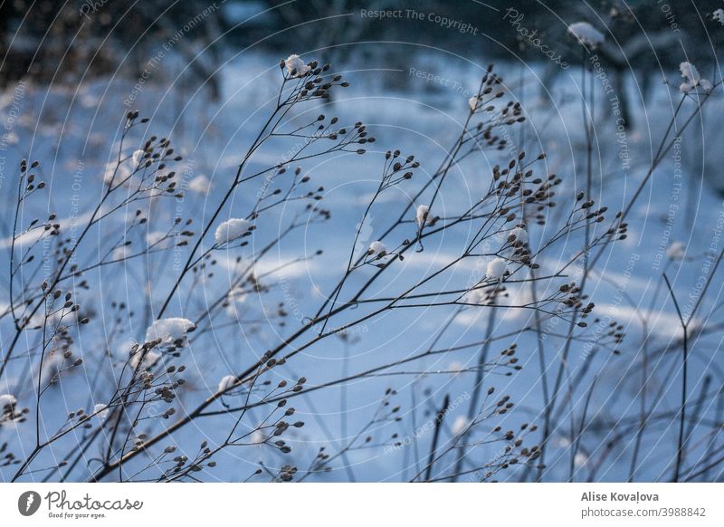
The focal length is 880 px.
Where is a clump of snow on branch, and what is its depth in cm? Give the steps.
Position in the image: (170, 331)
Opposite edges: (146, 333), (195, 328)
Apparent size = sqrt((195 - 146)^2 + (333 - 328)^2) = 49 px
True size ≈ 2.9 cm
Distance = focal length * true size / apparent size = 880 * 2.9 / 49 = 52.1 cm
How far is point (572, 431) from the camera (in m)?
0.632
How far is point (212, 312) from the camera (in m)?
0.668
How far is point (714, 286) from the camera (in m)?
0.703
